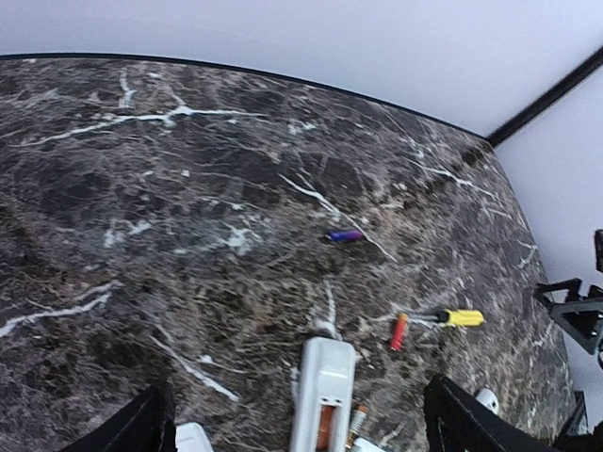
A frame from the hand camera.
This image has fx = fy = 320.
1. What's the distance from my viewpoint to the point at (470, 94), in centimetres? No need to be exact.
About 58 centimetres.
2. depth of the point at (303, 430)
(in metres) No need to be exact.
Its depth is about 0.23 metres.
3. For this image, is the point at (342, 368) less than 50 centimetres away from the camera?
Yes
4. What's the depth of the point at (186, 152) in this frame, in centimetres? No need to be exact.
It's roughly 31 centimetres from the lens.
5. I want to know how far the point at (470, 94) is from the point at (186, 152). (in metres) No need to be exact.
0.59 metres
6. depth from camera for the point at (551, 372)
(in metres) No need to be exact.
Somewhere near 0.46 metres.
